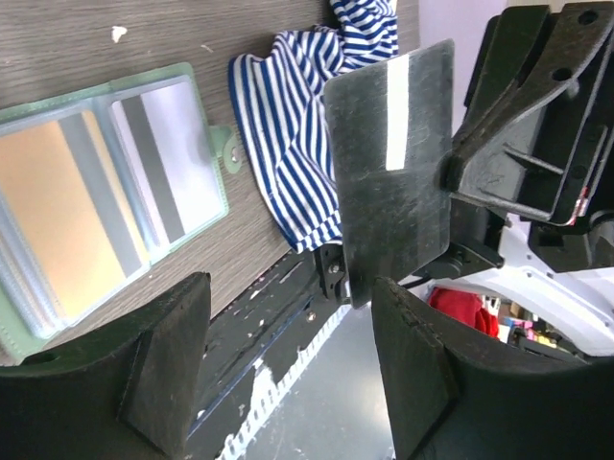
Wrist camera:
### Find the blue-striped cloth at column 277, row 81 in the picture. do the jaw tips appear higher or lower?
lower

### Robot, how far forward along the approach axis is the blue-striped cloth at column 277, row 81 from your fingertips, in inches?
7.2in

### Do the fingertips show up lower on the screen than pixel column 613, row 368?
no

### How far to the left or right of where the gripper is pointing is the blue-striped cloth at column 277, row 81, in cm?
1.1cm to the left

